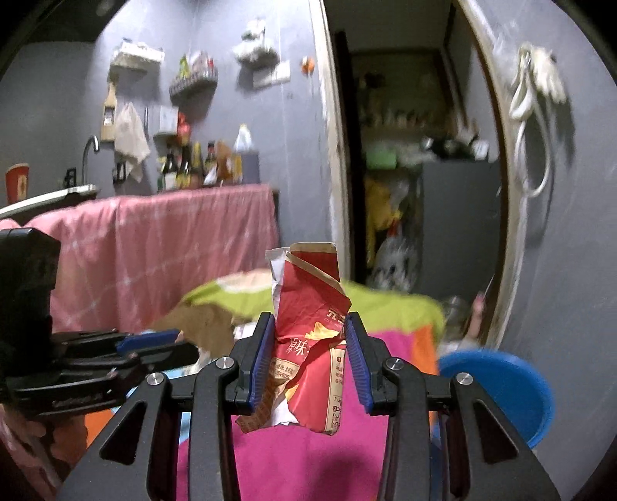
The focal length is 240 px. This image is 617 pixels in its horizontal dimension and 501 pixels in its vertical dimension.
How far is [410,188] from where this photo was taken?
139.9 centimetres

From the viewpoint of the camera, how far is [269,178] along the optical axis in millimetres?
898

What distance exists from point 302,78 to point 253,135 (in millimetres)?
313

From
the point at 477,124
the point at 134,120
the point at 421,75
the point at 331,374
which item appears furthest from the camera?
the point at 421,75

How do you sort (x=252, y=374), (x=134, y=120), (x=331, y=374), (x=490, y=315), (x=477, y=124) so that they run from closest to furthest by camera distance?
(x=252, y=374) → (x=331, y=374) → (x=134, y=120) → (x=490, y=315) → (x=477, y=124)

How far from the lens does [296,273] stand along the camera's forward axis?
4.32 inches

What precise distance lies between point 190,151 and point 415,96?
1860 mm

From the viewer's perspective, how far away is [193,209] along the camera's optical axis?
0.503 metres

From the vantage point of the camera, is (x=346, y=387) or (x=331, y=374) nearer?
(x=331, y=374)

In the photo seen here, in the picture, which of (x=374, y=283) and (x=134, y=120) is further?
(x=374, y=283)

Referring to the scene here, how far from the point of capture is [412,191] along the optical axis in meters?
1.331

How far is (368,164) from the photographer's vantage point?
1.778 metres

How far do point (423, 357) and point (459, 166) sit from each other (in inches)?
41.95

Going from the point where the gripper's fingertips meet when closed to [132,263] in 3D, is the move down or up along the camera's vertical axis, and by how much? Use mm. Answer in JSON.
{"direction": "up", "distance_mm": 25}

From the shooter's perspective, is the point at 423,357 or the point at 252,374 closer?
the point at 252,374

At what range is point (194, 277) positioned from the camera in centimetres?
52.2

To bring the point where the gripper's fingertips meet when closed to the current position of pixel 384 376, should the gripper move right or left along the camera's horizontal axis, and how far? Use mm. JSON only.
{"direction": "right", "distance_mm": 26}

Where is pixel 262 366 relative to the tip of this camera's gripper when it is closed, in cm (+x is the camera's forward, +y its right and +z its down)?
(-5.0, -1.7, 0.4)

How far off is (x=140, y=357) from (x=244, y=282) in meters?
0.419

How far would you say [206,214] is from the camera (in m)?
0.545

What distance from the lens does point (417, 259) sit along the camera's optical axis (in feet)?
4.088

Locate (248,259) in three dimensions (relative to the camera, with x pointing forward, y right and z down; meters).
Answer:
(0.714, -0.176, 0.008)

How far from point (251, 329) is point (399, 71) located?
231.5 centimetres

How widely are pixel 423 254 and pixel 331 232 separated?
55.1 cm

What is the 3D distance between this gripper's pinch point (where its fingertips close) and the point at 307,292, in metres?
0.028

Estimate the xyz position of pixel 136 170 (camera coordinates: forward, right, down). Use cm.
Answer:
(73.9, -69.5, -35.4)

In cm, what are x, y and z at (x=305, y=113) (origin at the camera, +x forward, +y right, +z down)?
(77.5, -0.3, -53.9)
